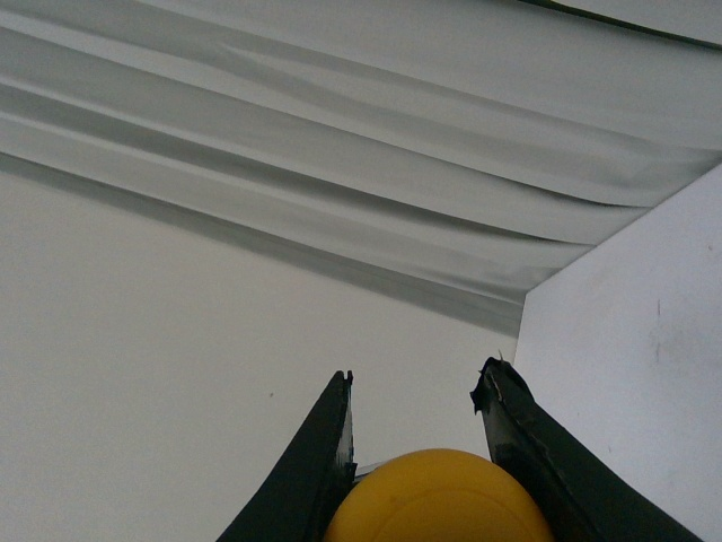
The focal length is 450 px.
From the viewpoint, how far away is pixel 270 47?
1.413 ft

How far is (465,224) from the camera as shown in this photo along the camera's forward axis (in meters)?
0.672

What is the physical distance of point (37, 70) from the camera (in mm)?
566

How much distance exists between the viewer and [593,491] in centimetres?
6.3

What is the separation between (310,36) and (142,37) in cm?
20.1

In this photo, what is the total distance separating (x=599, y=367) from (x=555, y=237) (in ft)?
0.626

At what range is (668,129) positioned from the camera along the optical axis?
16.07 inches

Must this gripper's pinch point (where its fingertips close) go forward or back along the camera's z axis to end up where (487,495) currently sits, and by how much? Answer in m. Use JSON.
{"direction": "back", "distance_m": 0.034}

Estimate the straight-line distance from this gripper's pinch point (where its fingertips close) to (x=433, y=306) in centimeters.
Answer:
81.1

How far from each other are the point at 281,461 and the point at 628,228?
646 millimetres

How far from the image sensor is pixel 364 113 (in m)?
0.485

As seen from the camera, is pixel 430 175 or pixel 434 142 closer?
pixel 434 142

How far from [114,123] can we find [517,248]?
0.629m

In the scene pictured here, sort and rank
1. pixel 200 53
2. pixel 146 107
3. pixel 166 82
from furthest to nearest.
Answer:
pixel 146 107 > pixel 166 82 > pixel 200 53

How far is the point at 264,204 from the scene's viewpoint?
770mm

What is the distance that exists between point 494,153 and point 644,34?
18.2 centimetres

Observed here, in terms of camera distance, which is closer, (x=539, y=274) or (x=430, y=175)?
(x=430, y=175)

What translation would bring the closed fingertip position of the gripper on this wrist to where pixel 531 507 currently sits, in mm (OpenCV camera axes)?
(19, 14, -29)

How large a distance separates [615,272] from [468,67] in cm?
37.1

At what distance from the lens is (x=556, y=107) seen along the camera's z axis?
0.406 metres

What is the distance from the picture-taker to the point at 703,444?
390 mm

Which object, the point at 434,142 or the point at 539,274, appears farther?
the point at 539,274

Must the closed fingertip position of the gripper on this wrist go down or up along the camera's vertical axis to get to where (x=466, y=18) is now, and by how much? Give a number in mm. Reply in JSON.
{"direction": "up", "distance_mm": 226}

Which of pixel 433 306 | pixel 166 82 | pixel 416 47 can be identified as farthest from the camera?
pixel 433 306

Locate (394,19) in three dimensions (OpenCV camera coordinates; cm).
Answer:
(2.6, -20.7, 36.0)

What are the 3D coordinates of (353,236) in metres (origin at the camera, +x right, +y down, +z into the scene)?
(-0.015, -0.072, 0.809)

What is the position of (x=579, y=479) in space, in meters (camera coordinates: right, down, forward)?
(0.031, 0.029, 0.065)
